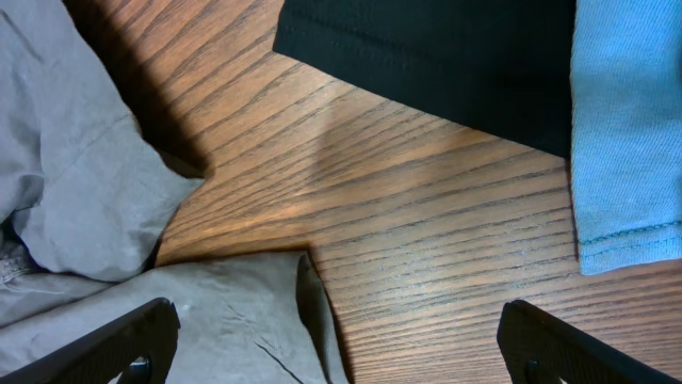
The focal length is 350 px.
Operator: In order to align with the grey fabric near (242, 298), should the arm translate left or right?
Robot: Compared with the jaws, the grey fabric near (242, 298) is off to the left.
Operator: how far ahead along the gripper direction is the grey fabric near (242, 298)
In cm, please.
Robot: The gripper's remaining advance to be level with the grey fabric near (242, 298) is 8.2 centimeters.
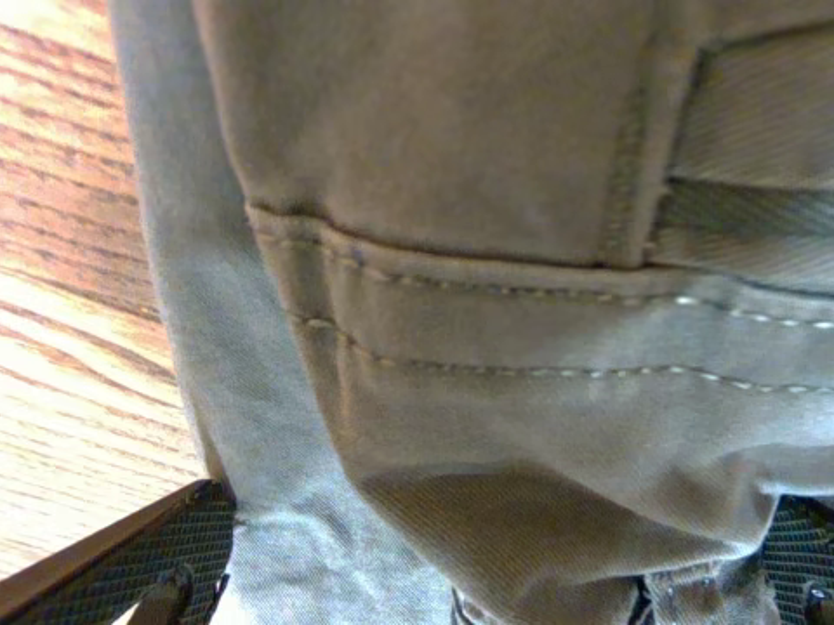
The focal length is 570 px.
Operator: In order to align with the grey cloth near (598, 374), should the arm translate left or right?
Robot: Compared with the jaws, the grey cloth near (598, 374) is off to the right.
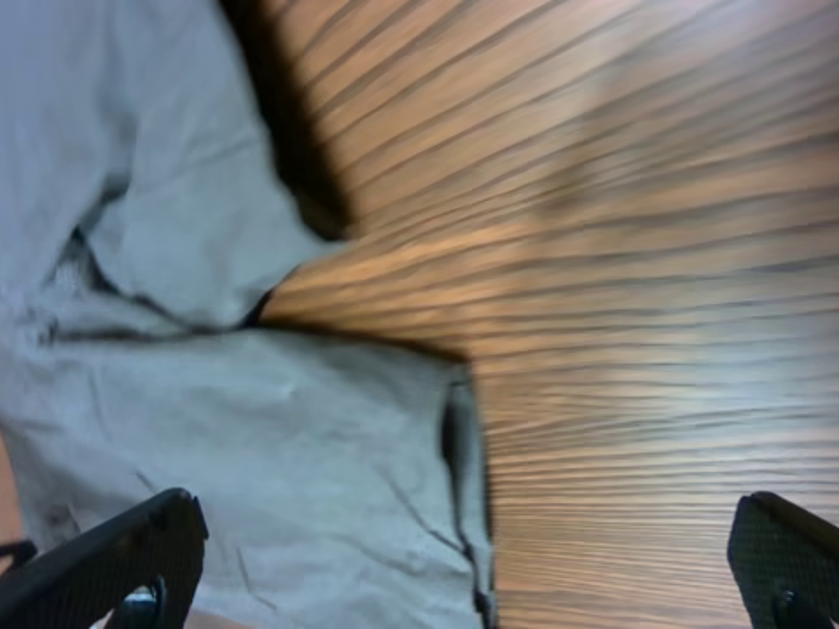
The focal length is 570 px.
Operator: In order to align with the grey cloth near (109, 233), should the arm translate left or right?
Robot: Compared with the jaws, the grey cloth is off to the left.
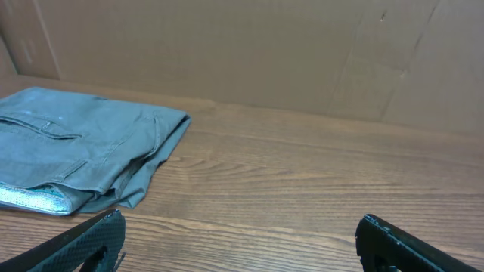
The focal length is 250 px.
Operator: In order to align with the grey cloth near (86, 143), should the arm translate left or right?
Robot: Compared with the jaws, the grey cloth is off to the left.
